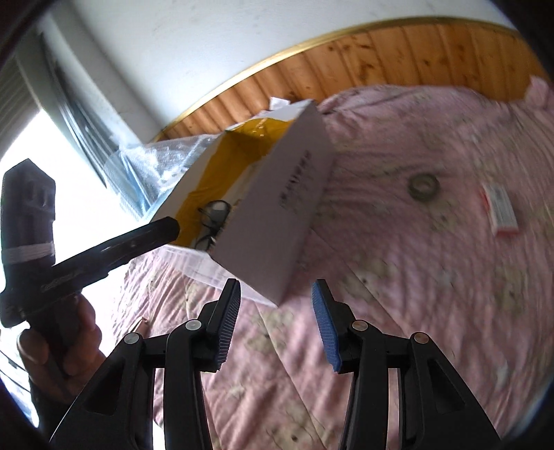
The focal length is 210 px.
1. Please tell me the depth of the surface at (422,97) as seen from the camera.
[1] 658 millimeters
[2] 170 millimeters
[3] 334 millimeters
3
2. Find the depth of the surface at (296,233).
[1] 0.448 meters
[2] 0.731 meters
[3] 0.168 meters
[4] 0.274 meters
4
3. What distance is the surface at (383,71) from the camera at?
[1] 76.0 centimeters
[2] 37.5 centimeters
2
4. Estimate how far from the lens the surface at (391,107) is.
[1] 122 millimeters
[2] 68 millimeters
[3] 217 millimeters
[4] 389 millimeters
4
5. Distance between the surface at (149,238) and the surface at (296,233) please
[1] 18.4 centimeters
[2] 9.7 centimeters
1
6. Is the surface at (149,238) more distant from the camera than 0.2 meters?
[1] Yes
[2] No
2
